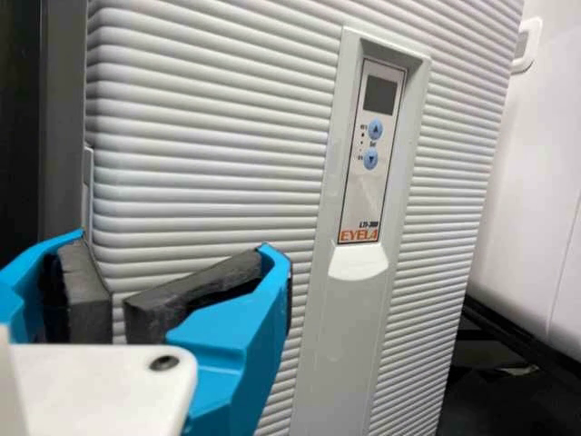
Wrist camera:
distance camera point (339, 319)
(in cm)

24.8 cm

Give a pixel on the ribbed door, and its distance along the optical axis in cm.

(208, 173), 18.4 cm

